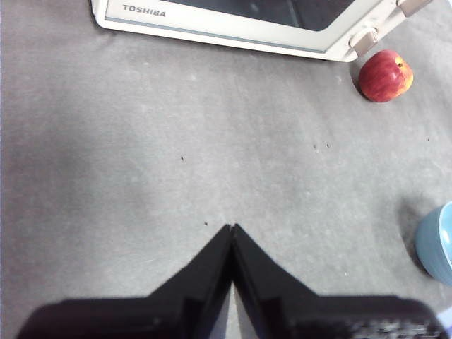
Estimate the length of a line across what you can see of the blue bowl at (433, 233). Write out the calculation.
Actual size ≈ 8.6 cm
Edges: (433, 210), (433, 277)
Size in pixels = 277 − 210 = 67 px
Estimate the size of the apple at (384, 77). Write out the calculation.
Actual size ≈ 7.2 cm
Edges: (367, 60), (401, 94)
Size in pixels = √((401 − 367)² + (94 − 60)²) = 48 px
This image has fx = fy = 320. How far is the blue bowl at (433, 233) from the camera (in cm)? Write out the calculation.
Depth = focal length × actual size / size in pixels = 320 × 8.6 / 67 = 41.1 cm
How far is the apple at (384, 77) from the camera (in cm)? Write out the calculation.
Depth = focal length × actual size / size in pixels = 320 × 7.2 / 48 = 48.0 cm
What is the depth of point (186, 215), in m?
0.315
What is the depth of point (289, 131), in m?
0.416
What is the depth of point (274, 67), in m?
0.445
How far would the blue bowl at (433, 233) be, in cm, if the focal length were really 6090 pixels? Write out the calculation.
Depth = focal length × actual size / size in pixels = 6090 × 8.6 / 67 = 781.7 cm
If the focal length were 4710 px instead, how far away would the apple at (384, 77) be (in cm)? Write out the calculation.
Depth = focal length × actual size / size in pixels = 4710 × 7.2 / 48 = 706.5 cm
